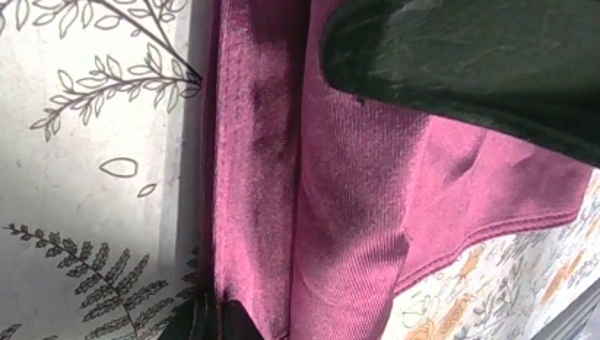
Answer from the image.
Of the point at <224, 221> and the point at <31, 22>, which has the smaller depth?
The point at <31, 22>.
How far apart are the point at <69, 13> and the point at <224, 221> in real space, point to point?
2.3 inches.
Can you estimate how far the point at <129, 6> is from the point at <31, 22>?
0.7 inches.
